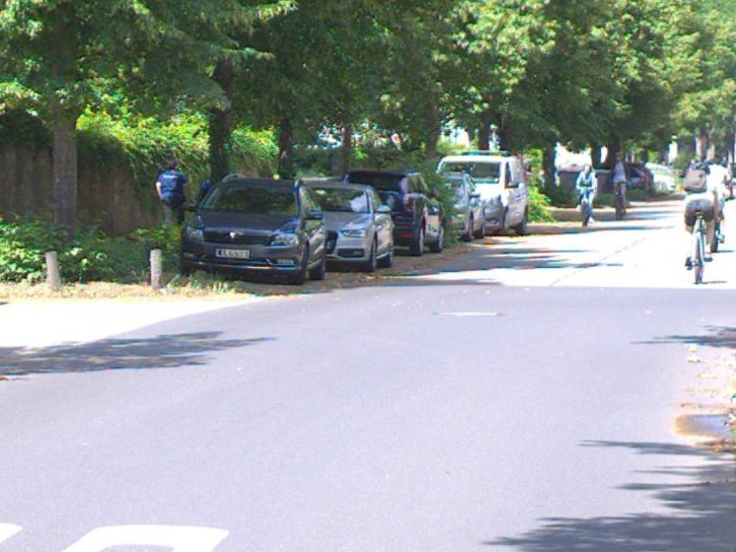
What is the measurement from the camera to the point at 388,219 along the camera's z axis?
183ft

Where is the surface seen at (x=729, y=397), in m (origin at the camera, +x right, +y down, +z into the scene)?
(2.56, 0.85, 24.81)

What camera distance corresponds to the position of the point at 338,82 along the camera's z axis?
177 ft

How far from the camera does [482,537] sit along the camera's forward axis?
15.0 meters

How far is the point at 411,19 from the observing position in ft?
207

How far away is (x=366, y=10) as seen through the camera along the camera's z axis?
5528 centimetres

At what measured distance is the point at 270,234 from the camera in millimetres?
48393

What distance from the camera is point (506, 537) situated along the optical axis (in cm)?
1510

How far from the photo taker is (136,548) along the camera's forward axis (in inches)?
564

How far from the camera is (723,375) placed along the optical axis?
26.9m

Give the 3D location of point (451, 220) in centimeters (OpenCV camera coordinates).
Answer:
(155, -102, 6516)

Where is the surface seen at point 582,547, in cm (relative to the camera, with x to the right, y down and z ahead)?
(90, 114, 1475)
